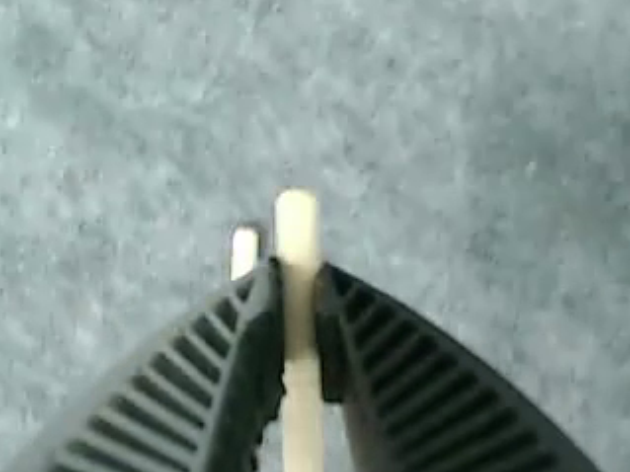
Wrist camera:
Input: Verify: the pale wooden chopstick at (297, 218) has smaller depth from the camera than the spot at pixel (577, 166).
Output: yes
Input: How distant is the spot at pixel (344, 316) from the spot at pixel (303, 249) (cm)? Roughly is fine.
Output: approximately 2 cm
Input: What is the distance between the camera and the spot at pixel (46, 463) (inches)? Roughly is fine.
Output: approximately 4 in
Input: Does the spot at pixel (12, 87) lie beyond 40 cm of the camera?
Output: no
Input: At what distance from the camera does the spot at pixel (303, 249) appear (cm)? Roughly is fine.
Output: approximately 13 cm
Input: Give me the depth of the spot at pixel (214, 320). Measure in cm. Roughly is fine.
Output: approximately 12 cm
